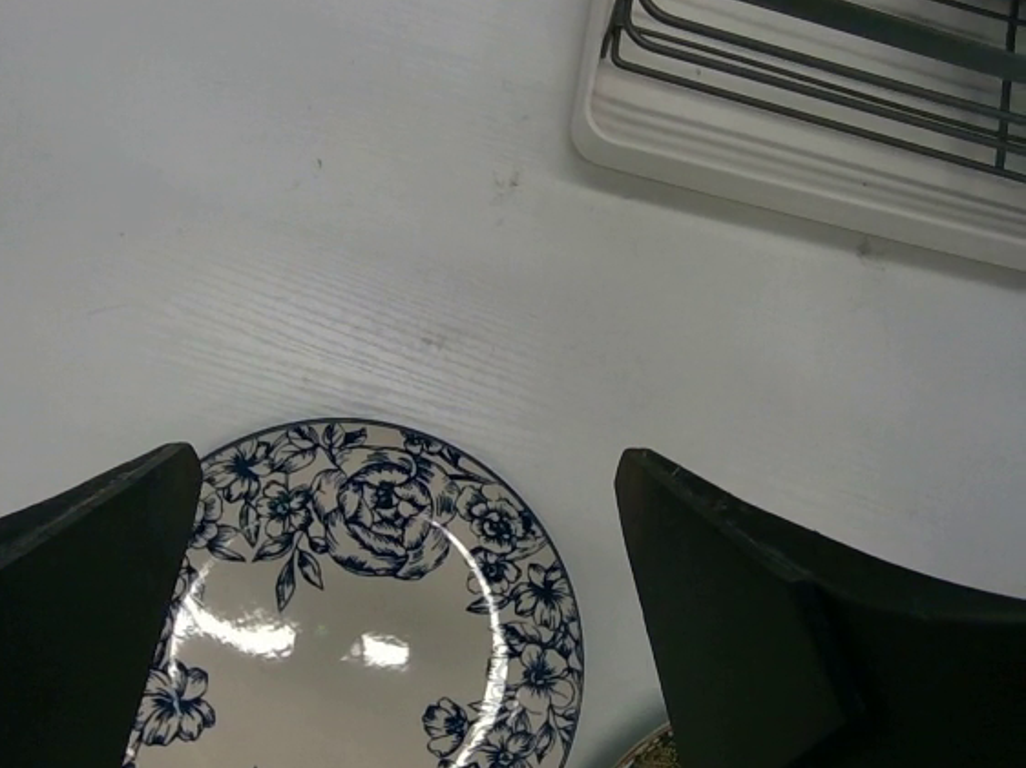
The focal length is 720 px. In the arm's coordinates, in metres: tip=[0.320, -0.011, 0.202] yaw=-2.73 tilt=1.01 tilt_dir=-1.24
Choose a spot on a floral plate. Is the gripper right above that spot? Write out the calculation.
Floral plate: pixel (371, 644)
Spot straight below the gripper: (370, 461)
Offset right in the image ≈ 0.002 m
Offset up in the image ≈ -0.082 m
Image right, in the arm's axes = (cos(yaw), sin(yaw)) = (cos(-2.73), sin(-2.73)) = (-0.916, -0.400)
Image up, in the arm's axes = (-sin(yaw), cos(yaw)) = (0.400, -0.916)
Move = offset right × image right + offset up × image up = 0.002 × (-0.916, -0.400) + (-0.082) × (0.400, -0.916) = (-0.035, 0.074) m
Target = tip + move = (0.320, -0.011) + (-0.035, 0.074) = (0.285, 0.063) m
Length of the move = √((-0.035)² + 0.074²) = 0.082 m
Lined up (within 0.02 m)? 0.082 ≥ 0.02, so no
